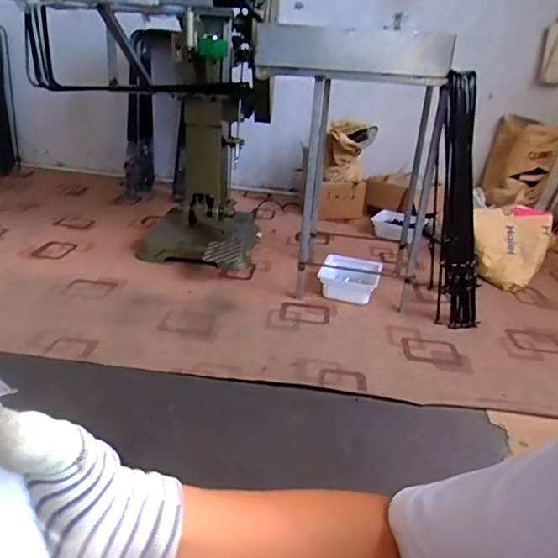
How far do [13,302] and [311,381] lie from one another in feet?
3.46

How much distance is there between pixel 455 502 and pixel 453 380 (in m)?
1.24

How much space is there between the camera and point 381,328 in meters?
1.73

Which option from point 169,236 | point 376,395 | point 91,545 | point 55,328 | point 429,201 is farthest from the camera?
point 169,236

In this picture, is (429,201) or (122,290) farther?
(429,201)

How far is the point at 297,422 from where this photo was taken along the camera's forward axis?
3.706 ft

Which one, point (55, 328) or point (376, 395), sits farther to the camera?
point (55, 328)

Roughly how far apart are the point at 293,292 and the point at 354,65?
834 millimetres

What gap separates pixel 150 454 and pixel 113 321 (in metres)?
0.70

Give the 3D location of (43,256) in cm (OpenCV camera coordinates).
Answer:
(-96.9, -9.2, 200.9)

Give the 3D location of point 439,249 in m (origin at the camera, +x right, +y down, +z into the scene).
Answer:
(0.677, -0.126, 2.064)

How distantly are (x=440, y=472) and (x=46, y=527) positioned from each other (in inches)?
41.03

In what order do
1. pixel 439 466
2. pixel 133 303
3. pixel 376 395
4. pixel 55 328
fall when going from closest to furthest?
pixel 439 466 → pixel 376 395 → pixel 55 328 → pixel 133 303

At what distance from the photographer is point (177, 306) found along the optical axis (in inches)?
69.38

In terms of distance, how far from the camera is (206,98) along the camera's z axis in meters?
1.92

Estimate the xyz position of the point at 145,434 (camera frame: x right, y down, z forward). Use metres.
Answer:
(-0.289, 0.338, 1.059)

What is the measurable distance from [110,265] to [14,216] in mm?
830

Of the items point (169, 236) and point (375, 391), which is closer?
point (375, 391)

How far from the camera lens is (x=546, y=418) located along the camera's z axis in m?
1.27

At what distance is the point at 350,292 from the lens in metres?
1.80

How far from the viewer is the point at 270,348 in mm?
1525

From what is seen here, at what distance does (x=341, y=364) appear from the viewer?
4.789 ft

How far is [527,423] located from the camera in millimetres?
1256
